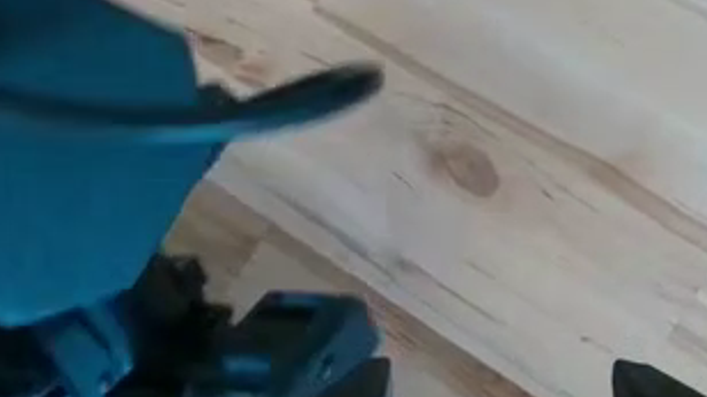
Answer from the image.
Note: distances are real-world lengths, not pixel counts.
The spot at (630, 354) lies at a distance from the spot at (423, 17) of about 17 cm.
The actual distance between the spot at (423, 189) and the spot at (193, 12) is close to 14 cm.
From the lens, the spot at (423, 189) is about 32 cm away.
